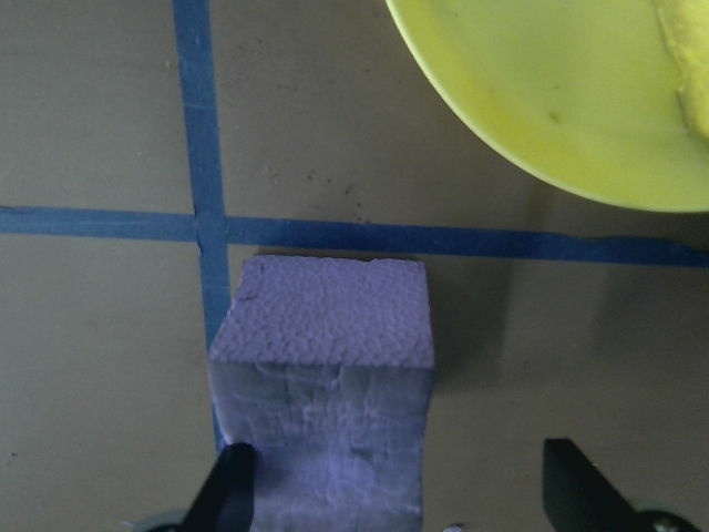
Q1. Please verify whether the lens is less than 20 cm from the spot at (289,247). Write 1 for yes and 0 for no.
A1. 1

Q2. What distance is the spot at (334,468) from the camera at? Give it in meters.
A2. 0.137

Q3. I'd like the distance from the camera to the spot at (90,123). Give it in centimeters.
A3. 15.7

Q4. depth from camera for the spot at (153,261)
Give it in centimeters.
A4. 17.7

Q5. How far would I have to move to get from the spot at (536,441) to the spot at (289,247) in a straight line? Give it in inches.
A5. 5.1

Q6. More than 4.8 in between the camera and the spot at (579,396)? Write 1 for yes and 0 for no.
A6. 1

